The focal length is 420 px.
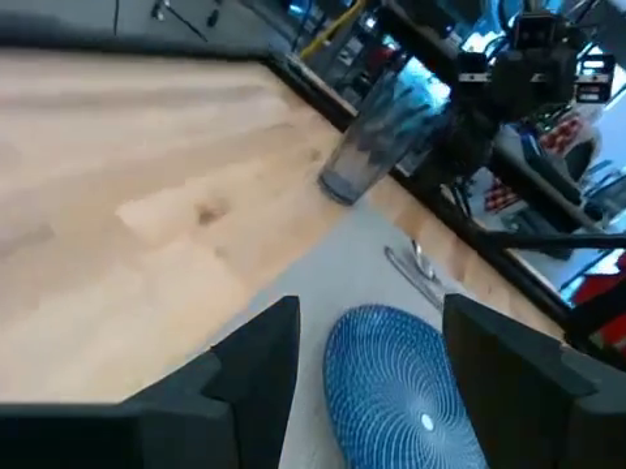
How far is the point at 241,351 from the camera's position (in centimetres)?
7.2

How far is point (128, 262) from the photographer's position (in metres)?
0.287

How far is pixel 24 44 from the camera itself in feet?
1.275

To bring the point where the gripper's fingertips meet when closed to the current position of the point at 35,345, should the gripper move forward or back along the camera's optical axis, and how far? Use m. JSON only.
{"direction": "forward", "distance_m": 0.112}

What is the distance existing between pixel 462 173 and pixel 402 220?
18.4cm

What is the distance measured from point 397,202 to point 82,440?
2.052 feet

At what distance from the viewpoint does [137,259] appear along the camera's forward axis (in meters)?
0.293

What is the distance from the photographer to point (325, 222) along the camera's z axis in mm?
469

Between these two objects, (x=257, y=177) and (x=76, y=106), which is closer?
(x=76, y=106)

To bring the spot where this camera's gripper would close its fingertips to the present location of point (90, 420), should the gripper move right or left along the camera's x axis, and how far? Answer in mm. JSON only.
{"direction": "left", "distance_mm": 34}

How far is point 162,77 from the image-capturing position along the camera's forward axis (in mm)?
488

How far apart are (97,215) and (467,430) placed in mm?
345

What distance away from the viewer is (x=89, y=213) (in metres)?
0.298

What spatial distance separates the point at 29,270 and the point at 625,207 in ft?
14.806

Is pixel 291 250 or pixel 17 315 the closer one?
pixel 17 315

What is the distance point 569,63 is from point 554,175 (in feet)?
2.286

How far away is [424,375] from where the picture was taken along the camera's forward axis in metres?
0.379

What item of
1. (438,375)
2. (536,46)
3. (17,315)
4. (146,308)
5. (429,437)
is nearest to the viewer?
(17,315)

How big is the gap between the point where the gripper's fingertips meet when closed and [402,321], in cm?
31.7

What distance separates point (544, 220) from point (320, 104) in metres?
0.724

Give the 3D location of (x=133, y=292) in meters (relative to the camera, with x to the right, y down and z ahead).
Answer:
(-0.114, 0.037, 0.273)

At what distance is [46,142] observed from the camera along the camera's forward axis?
0.321 m

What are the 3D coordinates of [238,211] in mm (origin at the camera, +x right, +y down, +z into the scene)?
(-68, -21, 394)

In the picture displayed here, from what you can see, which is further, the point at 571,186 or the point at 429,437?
the point at 571,186

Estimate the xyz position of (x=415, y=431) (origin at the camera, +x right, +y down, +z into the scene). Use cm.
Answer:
(8.0, 15.5, 32.4)

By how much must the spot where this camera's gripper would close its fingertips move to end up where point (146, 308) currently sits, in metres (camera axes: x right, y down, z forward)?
(-0.120, 0.027, 0.162)

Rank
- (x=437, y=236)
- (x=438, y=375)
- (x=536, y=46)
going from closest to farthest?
(x=438, y=375) → (x=536, y=46) → (x=437, y=236)
